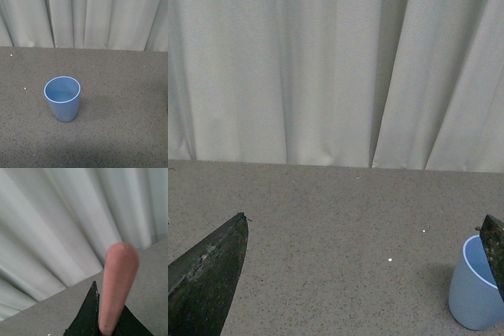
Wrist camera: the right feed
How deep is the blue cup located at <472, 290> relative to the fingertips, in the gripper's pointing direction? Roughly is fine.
0.12 m forward.
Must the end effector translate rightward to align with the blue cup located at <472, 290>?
yes
